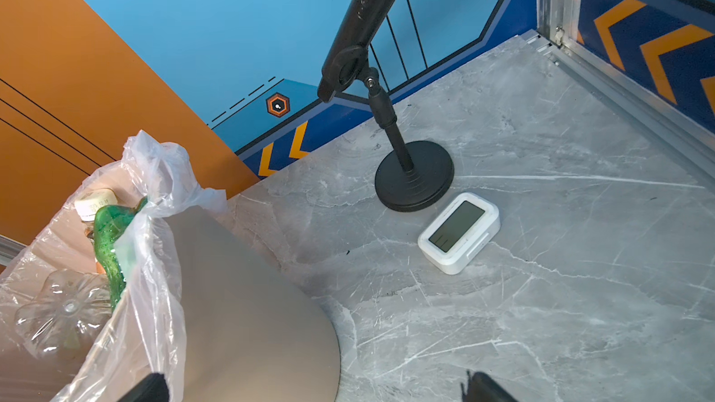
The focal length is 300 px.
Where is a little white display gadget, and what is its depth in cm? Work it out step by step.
Location: (464, 226)
Edge pixels: (432, 261), (488, 201)
Apparent size = √((488 − 432)² + (261 − 201)²) = 82 px
True size ≈ 9.2 cm
Depth = focal length × true size ÷ apparent size = 300 × 9.2 ÷ 82 = 33.7 cm
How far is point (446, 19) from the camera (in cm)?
49.0
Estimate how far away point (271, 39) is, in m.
0.483
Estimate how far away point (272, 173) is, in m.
0.678
